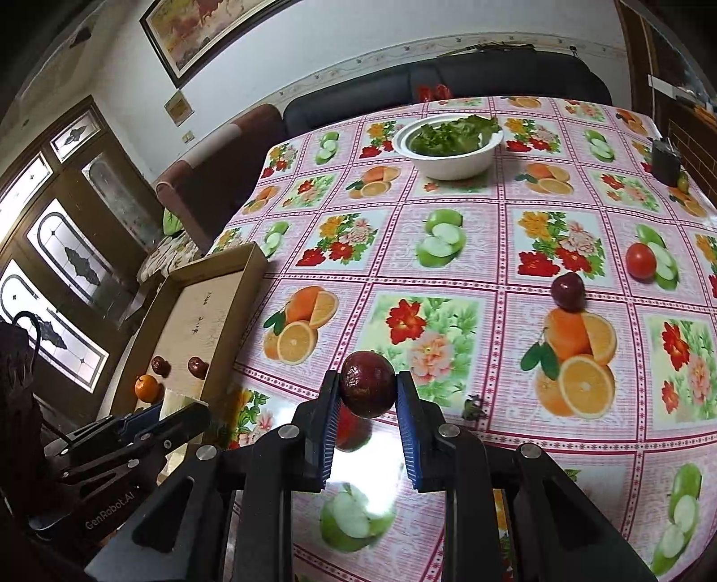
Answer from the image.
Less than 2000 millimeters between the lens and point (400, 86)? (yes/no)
yes
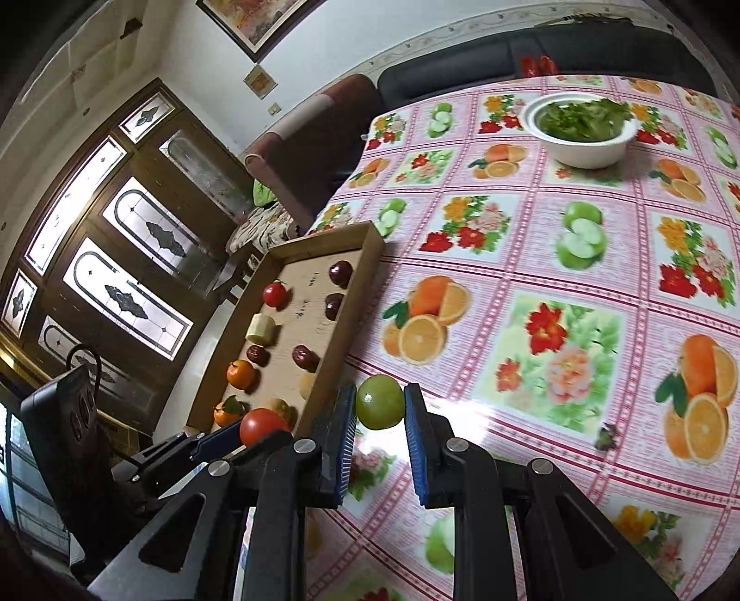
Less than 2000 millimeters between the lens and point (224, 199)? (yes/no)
no
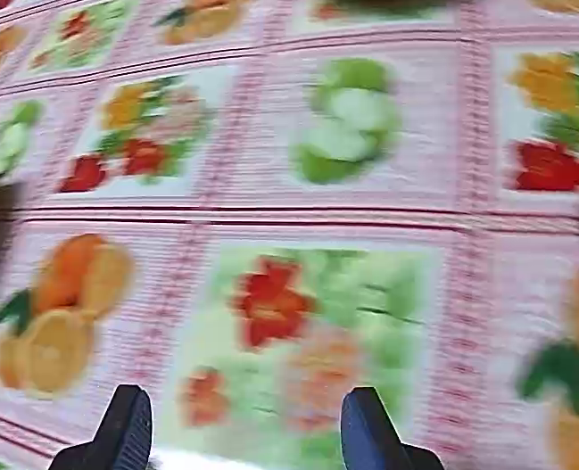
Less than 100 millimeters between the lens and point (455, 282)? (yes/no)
no
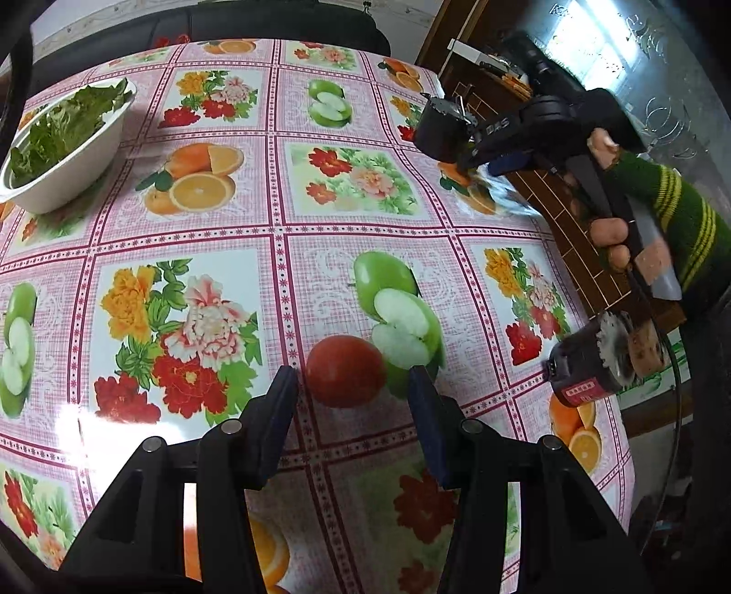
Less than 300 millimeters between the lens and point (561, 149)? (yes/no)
yes
